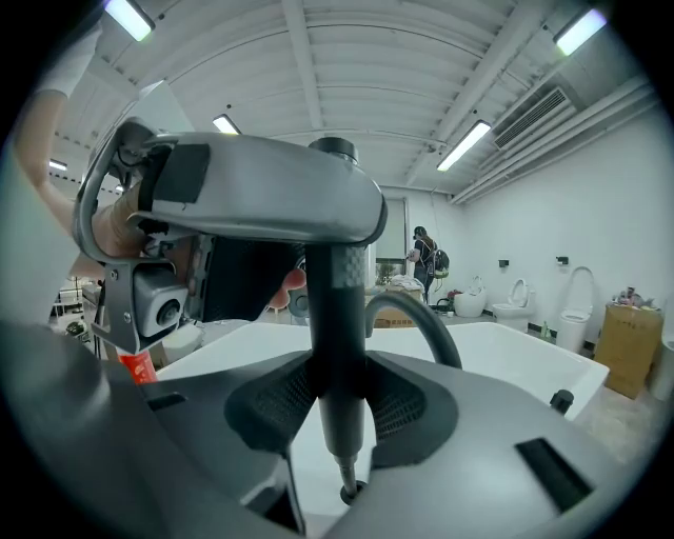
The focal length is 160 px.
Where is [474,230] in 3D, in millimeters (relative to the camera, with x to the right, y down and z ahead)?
(3359, -945, 3208)

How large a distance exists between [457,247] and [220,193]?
4687mm

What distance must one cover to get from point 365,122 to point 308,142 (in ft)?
3.563

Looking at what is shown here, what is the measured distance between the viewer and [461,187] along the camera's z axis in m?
3.318

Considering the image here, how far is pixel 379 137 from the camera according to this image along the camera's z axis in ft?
7.419

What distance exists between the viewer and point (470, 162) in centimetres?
238.1

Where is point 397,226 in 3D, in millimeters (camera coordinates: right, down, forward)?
(1493, -1052, 3871)

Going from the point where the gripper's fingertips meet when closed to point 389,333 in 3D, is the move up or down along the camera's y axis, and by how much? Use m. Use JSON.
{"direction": "down", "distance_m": 0.296}

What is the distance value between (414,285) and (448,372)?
2.246 metres

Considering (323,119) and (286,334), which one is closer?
(286,334)

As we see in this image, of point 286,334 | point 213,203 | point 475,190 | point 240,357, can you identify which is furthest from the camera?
point 475,190

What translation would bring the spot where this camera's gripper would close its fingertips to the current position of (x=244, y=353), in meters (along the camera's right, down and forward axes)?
(-0.378, 0.296, 0.446)

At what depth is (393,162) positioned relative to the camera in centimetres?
293.9

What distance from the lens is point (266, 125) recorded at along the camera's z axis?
193.2cm

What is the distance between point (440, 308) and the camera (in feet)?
11.133

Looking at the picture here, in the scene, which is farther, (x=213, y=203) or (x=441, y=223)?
(x=441, y=223)

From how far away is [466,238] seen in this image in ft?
11.527

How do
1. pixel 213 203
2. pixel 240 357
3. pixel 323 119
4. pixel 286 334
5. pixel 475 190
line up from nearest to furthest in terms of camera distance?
pixel 213 203
pixel 240 357
pixel 286 334
pixel 323 119
pixel 475 190

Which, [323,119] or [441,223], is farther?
[441,223]

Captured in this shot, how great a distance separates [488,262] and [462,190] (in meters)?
2.001

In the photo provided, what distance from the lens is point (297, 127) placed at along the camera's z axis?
6.774 ft

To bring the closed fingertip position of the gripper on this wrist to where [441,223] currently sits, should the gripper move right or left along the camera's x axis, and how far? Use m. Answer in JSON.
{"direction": "right", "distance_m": 2.638}

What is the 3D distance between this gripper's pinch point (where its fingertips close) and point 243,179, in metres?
0.143

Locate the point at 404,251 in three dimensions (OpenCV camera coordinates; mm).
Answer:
(1668, -431, 3861)

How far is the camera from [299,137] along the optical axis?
2286 mm

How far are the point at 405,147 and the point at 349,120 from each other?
3.937 ft

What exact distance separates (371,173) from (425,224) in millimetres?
1850
